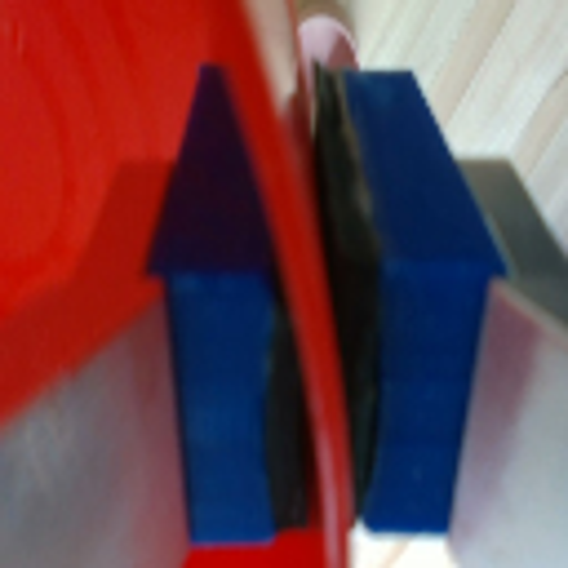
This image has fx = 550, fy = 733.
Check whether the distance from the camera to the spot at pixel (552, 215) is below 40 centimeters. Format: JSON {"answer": false}
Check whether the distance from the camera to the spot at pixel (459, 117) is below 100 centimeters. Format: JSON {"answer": true}
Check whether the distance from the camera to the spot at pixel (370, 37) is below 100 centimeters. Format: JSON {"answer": true}
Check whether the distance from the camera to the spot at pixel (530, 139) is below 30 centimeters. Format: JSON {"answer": false}
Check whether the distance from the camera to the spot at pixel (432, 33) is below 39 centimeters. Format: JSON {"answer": false}
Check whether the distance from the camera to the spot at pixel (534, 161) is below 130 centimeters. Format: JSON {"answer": true}
